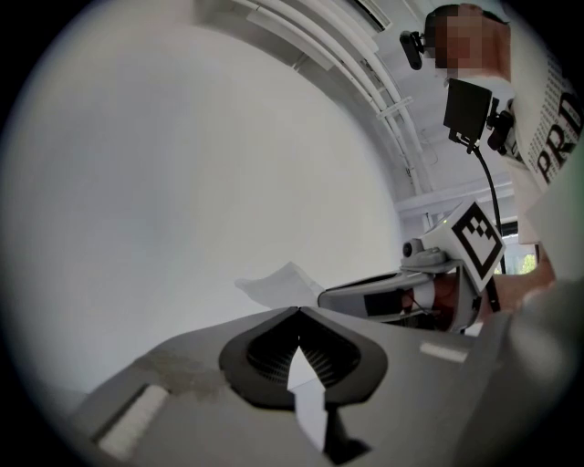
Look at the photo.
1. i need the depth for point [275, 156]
437 mm.
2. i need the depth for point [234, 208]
336 mm.
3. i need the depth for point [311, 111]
642 mm.
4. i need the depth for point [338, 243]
573 mm.
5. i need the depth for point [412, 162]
1343 mm.
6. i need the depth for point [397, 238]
1231 mm.
